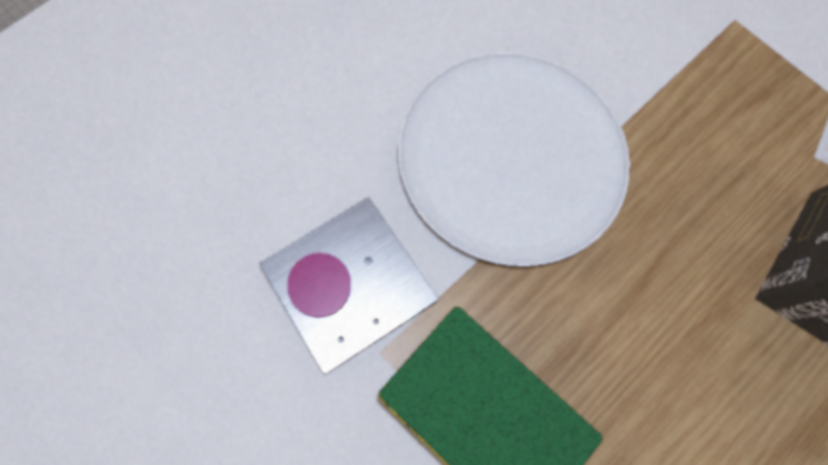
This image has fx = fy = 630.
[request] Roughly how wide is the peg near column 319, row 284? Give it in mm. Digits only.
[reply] 40
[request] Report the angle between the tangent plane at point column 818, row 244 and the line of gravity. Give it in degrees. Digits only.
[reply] 0
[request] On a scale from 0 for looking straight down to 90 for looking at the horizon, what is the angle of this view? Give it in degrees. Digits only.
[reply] 16
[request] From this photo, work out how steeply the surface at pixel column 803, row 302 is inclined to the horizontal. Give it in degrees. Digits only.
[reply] 90
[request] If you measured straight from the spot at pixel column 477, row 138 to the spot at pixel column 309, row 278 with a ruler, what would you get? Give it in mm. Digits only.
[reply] 152
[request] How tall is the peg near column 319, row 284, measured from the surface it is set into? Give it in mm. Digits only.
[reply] 8
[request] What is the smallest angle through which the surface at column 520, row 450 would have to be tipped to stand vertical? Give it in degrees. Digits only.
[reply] 90
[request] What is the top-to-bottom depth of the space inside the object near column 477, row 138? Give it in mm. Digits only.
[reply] 9
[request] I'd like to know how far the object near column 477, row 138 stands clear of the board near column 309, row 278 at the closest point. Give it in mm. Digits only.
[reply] 21
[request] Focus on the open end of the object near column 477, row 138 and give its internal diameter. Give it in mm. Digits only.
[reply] 150
